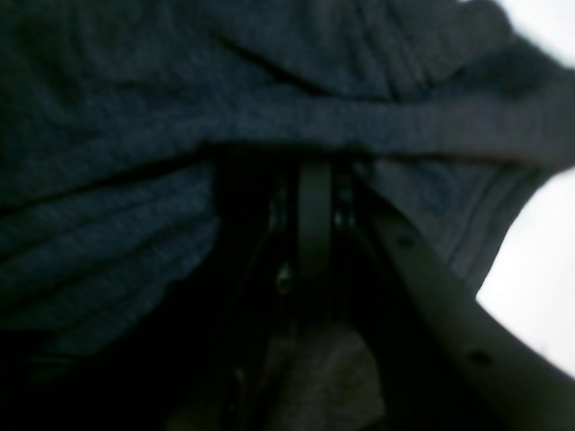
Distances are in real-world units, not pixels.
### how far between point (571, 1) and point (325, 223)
Approx. 0.103 meters.

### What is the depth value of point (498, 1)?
Approx. 0.109 meters.

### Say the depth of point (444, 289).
Approx. 0.065 meters.

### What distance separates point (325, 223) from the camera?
Approx. 0.088 meters.

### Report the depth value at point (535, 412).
Approx. 0.044 meters.

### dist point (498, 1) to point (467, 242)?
Approx. 0.071 meters.

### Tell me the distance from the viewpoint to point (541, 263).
Approx. 0.126 meters.

